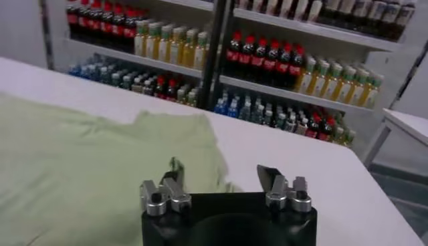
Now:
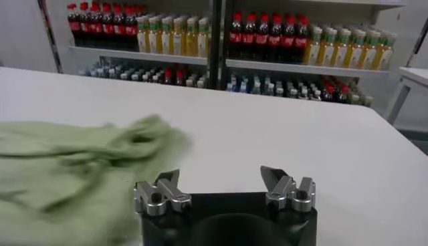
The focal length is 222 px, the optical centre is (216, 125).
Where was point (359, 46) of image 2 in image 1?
[348, 82]
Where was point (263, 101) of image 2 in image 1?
[248, 127]
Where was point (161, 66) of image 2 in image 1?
[155, 72]
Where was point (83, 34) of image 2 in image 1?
[80, 28]
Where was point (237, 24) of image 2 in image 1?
[235, 43]
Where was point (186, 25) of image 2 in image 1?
[185, 35]
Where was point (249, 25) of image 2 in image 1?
[247, 46]
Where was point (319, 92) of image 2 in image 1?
[306, 120]
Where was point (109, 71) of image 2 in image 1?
[101, 69]
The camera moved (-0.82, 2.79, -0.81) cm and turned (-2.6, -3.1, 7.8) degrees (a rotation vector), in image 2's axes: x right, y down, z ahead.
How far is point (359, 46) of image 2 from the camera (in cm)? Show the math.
In image 1: (348, 82)
Lens distortion: small
Corrected for the turn = (348, 82) rotated by (2.6, 3.1, -7.8) degrees = (358, 51)
Disparity in y = 51 - 46 = 5 px, too small to triangulate
Depth by eye ~ 116.5 cm
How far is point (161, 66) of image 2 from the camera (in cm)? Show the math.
In image 1: (155, 72)
Lens distortion: small
Corrected for the turn = (155, 72) rotated by (2.6, 3.1, -7.8) degrees = (160, 70)
Disparity in y = 70 - 66 = 4 px, too small to triangulate
Depth by eye ~ 160.3 cm
